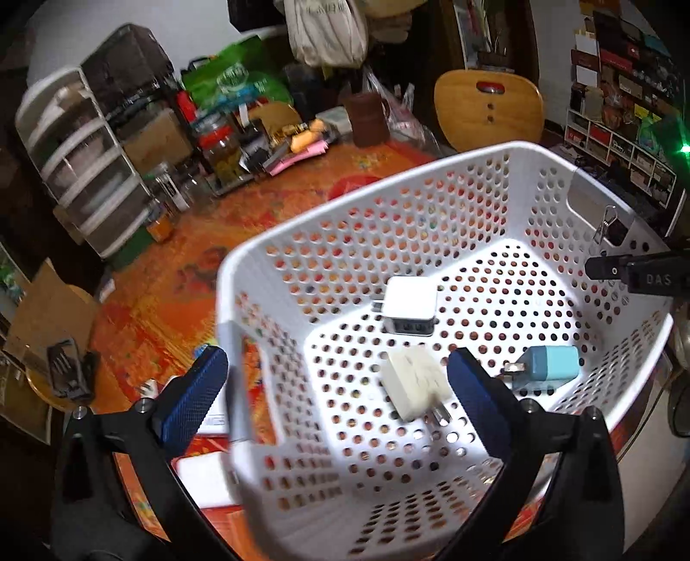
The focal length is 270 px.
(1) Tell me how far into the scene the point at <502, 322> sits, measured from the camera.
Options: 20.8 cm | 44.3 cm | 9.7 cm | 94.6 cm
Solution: 20.8 cm
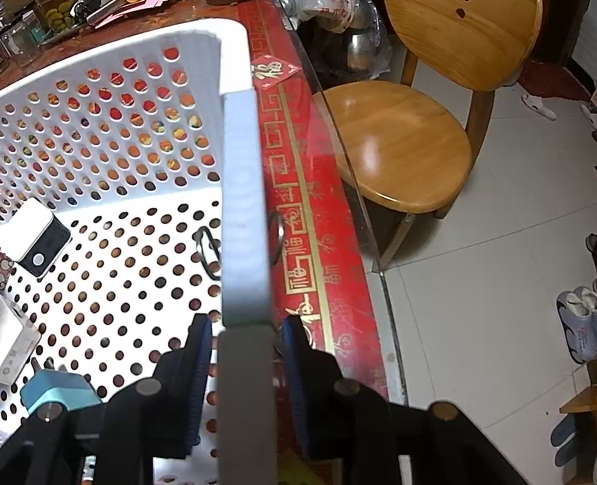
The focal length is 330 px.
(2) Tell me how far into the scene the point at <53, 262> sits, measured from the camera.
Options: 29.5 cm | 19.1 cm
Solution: 19.1 cm
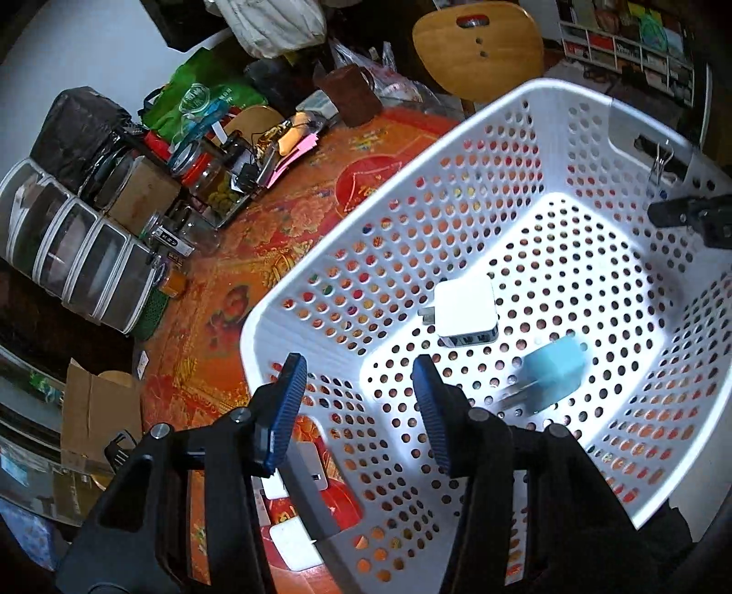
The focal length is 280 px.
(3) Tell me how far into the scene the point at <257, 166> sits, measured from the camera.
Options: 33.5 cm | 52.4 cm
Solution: 52.4 cm
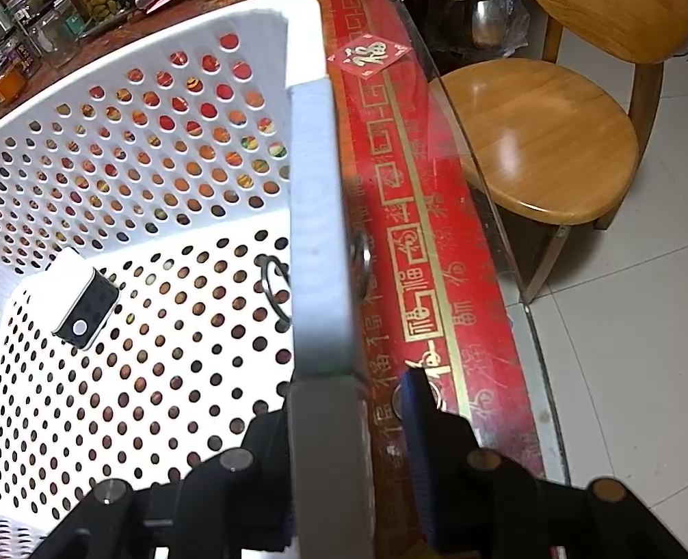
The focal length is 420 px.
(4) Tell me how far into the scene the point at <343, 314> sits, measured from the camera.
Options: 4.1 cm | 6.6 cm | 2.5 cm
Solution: 6.6 cm
